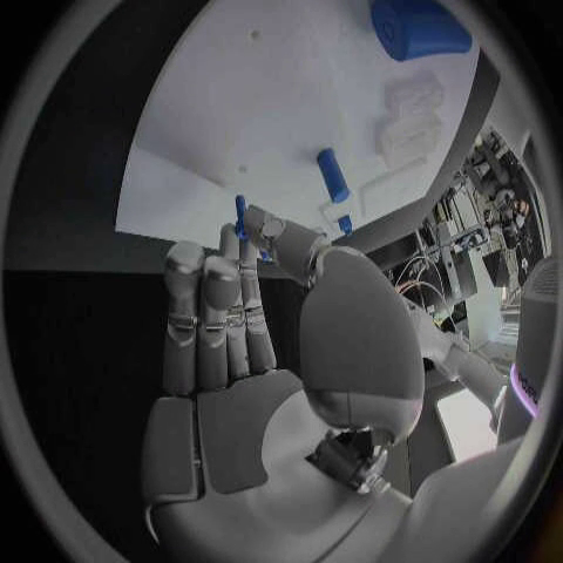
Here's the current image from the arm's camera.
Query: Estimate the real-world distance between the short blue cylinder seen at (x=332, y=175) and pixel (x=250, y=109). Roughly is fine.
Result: 76 millimeters
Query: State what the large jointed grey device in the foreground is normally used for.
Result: Grasping and handling objects
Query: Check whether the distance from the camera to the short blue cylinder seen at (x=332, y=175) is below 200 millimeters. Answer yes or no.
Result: Yes
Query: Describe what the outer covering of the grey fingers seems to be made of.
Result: It seems to be made of smooth, hard plastic or metal.
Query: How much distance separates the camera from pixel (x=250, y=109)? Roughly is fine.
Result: 81 millimeters
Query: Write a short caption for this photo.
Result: Robot hand reaching towards a white tabletop
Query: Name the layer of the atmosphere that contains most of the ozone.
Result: The stratosphere
